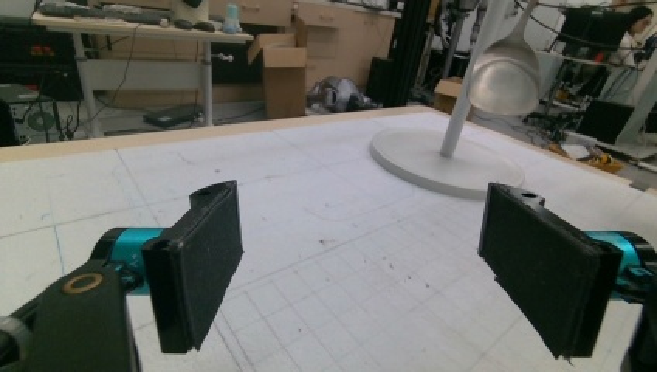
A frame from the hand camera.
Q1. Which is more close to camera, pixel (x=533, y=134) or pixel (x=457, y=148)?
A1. pixel (x=457, y=148)

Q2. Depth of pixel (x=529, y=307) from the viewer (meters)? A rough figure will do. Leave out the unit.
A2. 0.08

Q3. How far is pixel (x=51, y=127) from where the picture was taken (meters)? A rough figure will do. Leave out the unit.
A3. 1.36

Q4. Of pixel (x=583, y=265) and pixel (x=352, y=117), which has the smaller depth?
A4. pixel (x=583, y=265)

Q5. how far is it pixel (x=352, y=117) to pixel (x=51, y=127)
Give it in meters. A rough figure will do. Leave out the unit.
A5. 1.37

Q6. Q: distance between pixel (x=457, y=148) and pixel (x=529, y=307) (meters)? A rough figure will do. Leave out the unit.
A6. 0.46

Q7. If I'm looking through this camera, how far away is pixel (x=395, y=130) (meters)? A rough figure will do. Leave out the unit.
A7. 0.54

